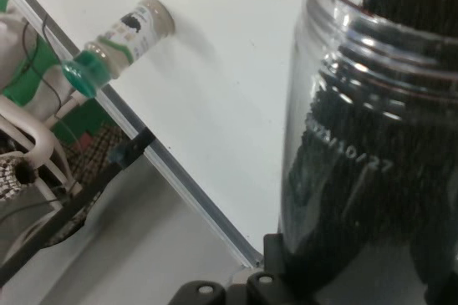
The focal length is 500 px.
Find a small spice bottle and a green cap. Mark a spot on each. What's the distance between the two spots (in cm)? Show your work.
Small spice bottle: pixel (106, 55), depth ≈ 42.8 cm
Green cap: pixel (86, 72), depth ≈ 41.9 cm
Gap across the image ≈ 2.1 cm
Depth gap = 42.8 - 41.9 = 0.9 cm
Total distance = sqrt(gap across the image^2 + depth gap^2) = sqrt(2.1^2 + 0.9^2) = 2.3 cm
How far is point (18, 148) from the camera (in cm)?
153.7
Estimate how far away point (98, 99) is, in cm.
91.8
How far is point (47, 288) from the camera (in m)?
1.834
